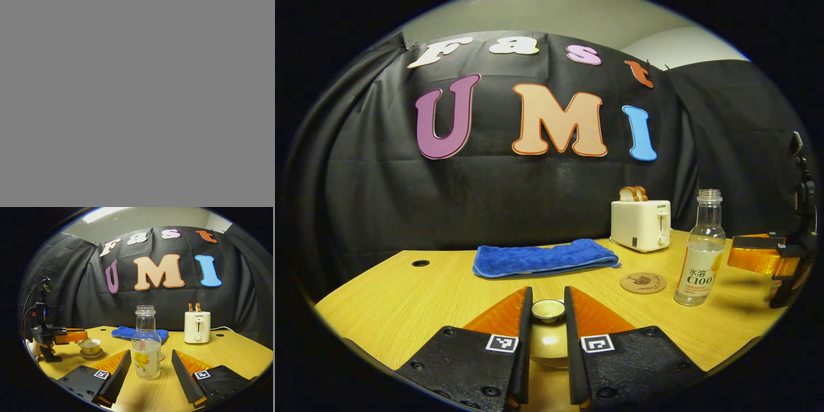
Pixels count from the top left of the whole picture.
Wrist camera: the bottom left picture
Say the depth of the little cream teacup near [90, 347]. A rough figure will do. 0.26 m
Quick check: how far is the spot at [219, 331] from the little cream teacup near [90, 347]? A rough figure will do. 0.73 m
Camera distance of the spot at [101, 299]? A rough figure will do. 0.98 m
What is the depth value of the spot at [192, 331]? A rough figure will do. 0.33 m
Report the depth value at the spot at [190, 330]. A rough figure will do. 0.34 m
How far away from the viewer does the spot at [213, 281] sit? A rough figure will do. 0.42 m
